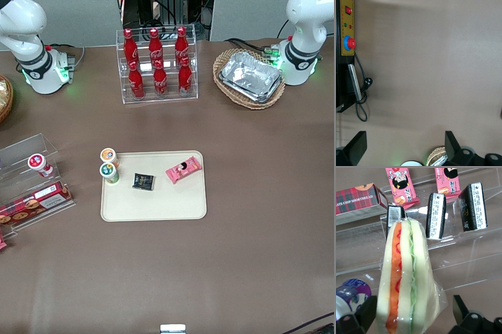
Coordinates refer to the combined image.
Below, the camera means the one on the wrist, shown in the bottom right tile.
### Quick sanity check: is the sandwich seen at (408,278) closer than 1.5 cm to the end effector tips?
no

